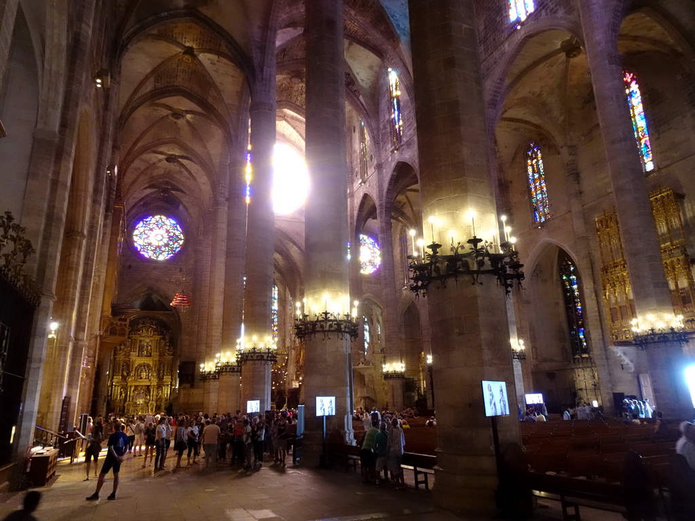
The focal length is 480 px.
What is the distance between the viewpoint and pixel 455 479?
21.8 ft

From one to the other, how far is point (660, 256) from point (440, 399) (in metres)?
11.6

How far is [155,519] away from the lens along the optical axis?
6.28m

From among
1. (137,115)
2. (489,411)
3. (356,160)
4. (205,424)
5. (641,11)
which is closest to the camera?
(489,411)

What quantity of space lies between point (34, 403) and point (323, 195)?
27.4ft

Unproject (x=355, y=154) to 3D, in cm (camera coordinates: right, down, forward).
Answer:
(57, -779, 3491)

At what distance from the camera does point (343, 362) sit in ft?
40.1

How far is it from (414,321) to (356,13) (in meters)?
22.9

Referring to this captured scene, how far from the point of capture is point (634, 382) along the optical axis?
21.4m

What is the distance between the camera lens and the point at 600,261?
2377cm

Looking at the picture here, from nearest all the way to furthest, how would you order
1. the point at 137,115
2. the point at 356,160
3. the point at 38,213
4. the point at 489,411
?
1. the point at 489,411
2. the point at 38,213
3. the point at 137,115
4. the point at 356,160

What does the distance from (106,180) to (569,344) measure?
26082 millimetres

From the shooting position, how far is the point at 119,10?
20547mm

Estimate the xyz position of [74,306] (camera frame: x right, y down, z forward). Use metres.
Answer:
(-8.73, 1.49, 15.24)

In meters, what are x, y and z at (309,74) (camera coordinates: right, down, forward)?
(-1.18, -5.74, 14.66)

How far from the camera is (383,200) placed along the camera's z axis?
29.9m

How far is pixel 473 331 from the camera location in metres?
7.09

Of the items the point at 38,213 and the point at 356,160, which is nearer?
the point at 38,213

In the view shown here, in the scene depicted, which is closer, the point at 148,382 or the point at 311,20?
the point at 311,20

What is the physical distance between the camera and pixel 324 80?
14.3 metres

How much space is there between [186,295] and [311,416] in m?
22.1

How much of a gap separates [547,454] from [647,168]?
62.4 ft
